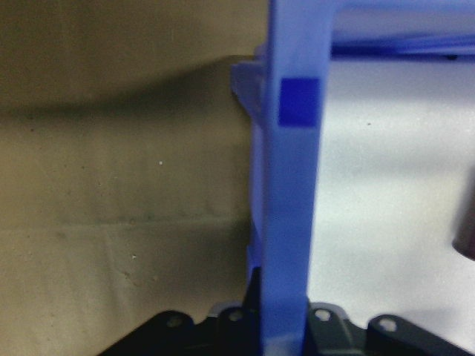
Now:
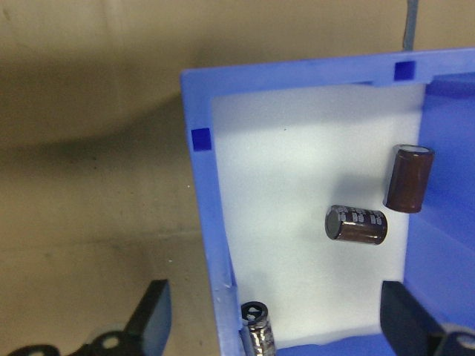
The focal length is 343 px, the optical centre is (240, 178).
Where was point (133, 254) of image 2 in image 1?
[85, 246]
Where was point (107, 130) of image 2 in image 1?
[49, 78]
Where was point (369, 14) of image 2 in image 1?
out of view
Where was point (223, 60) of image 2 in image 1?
out of view
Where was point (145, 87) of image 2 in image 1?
[102, 19]
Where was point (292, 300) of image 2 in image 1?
hidden
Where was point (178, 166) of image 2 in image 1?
[147, 135]
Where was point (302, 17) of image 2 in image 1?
out of view
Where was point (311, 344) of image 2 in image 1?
out of view
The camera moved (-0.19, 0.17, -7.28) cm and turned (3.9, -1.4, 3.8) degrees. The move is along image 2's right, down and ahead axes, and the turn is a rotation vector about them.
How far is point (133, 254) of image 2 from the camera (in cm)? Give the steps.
Match in image 1: (85, 246)
Lens distortion: small
With the camera's turn undone = (85, 246) rotated by (-3.9, 1.4, -3.8) degrees = (98, 280)
Parallax in x = 98 − 133 = -35 px
Pixels from centre = 98 − 240 = -142 px
Depth = (focal length × move right − pixels from centre × move ahead) ÷ parallax = (343 × (-0.19) − (-142) × (-7.28)) ÷ (-35) = (-65.17 − 1033.76) ÷ (-35) = -1098.93 ÷ (-35) = 31.4 cm
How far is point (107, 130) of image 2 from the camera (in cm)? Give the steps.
Match in image 1: (49, 78)
Lens distortion: small
With the camera's turn undone = (49, 78) rotated by (-3.9, 1.4, -3.8) degrees = (58, 116)
Parallax in x = 58 − 107 = -49 px
Pixels from centre = 58 − 240 = -182 px
Depth = (focal length × move right − pixels from centre × move ahead) ÷ parallax = (343 × (-0.19) − (-182) × (-7.28)) ÷ (-49) = (-65.17 − 1324.96) ÷ (-49) = -1390.13 ÷ (-49) = 28.4 cm
